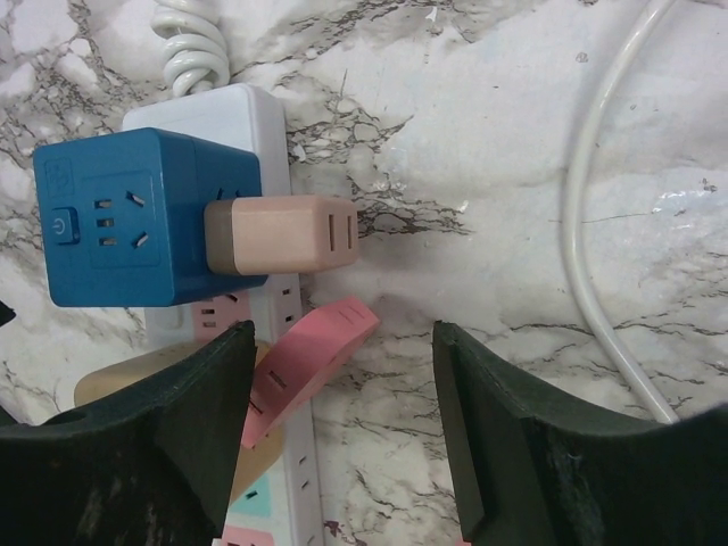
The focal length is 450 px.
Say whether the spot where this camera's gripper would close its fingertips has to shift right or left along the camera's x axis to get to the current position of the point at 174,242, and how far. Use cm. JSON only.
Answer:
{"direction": "left", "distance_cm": 5.7}

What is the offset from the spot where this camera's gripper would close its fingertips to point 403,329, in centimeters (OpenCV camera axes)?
(2.3, 0.6, 6.3)

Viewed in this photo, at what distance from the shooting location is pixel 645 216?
173mm

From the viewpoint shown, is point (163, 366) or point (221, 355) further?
point (163, 366)

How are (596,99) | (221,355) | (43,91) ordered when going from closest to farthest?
(221,355)
(596,99)
(43,91)

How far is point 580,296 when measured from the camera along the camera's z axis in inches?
7.06

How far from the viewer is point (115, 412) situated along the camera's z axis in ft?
0.26

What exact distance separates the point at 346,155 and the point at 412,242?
2.08 inches

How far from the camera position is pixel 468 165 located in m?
0.20

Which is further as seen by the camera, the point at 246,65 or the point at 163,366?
the point at 246,65

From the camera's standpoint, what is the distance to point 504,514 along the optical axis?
0.274ft

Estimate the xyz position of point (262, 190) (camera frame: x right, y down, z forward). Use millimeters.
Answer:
(-47, -38, 198)

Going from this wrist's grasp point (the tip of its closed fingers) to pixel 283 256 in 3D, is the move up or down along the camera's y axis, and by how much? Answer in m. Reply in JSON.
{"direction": "up", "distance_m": 0.026}

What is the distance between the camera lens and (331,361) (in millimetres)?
144

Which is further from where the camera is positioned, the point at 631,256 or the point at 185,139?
the point at 631,256

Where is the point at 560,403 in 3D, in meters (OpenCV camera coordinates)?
(0.035, 0.023, 0.080)

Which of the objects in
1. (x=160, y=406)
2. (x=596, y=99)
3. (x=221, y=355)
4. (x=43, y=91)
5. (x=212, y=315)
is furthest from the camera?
(x=43, y=91)

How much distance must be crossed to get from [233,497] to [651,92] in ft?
0.73

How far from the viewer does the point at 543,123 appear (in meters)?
0.18

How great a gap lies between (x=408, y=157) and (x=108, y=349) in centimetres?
22.3

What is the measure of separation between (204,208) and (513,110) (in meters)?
0.13

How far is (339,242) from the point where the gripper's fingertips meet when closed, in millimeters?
32

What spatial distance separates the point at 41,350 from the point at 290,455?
214 mm

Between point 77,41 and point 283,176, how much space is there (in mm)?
171

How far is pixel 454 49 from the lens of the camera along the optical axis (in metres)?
0.19

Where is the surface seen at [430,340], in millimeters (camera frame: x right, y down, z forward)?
(29, 30, 208)

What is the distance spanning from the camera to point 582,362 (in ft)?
0.61
